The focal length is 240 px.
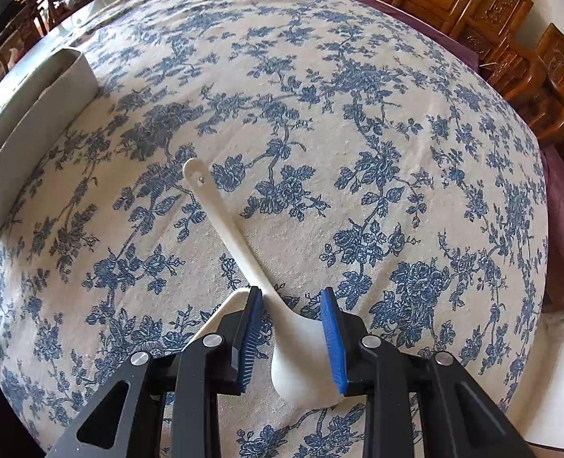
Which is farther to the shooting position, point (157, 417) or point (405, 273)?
point (405, 273)

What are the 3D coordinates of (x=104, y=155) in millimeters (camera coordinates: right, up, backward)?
(-146, 61, -155)

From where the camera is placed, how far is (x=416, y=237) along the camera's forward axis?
15.6cm

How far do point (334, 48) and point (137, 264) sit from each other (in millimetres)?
285

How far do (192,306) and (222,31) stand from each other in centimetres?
29.7

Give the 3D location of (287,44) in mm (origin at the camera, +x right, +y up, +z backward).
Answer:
(4, 204, -212)

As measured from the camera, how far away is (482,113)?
0.23 m

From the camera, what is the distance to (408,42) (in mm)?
256

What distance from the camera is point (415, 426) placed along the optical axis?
11.3cm

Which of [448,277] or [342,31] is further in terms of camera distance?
[342,31]

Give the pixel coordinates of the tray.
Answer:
(36,127)

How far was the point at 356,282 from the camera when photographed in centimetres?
14.2

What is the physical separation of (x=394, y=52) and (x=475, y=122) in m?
0.14

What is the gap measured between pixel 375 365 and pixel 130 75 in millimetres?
308

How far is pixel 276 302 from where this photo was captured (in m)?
0.13

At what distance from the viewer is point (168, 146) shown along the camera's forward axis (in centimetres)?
16.0

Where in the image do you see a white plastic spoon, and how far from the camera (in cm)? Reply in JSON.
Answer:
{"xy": [230, 229], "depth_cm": 14.2}

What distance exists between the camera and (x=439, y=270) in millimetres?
150

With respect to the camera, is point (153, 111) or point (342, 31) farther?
point (342, 31)
